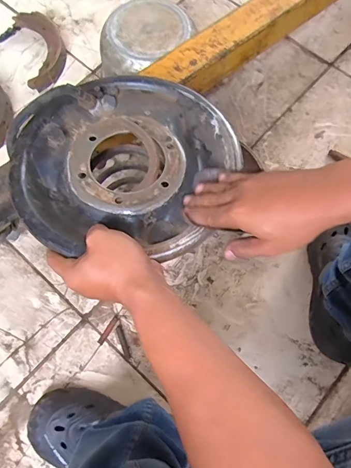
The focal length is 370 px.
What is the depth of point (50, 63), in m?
0.849
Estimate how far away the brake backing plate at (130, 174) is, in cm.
43.6
